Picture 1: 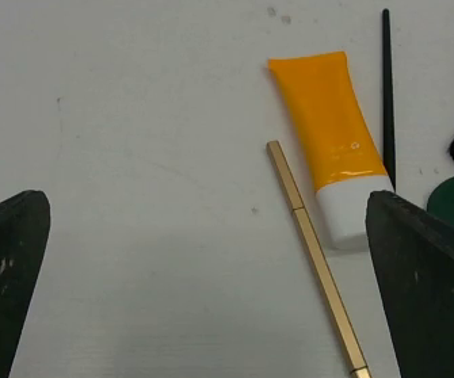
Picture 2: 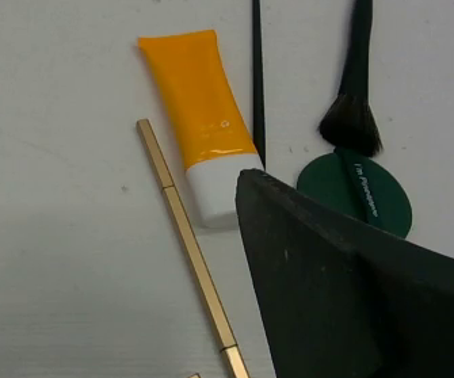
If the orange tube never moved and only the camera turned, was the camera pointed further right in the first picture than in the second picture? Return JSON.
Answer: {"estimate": "no"}
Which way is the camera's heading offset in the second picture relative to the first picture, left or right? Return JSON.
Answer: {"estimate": "right"}
